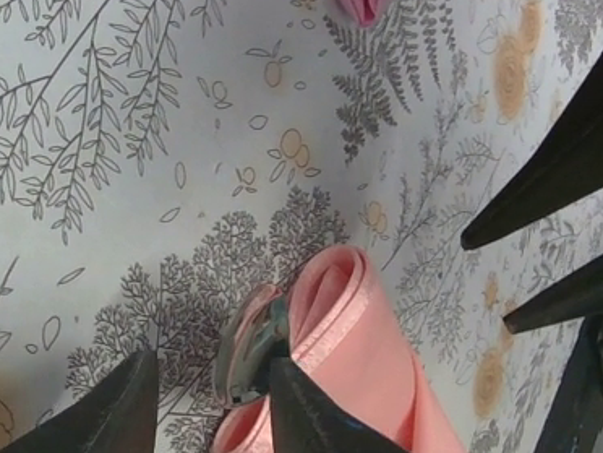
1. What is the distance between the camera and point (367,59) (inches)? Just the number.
10.3
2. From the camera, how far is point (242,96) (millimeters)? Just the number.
205
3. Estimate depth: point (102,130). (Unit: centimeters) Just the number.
16.4
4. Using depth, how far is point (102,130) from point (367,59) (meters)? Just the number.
0.130
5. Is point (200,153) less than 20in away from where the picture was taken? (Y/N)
Y
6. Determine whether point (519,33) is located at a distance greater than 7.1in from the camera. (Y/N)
Y
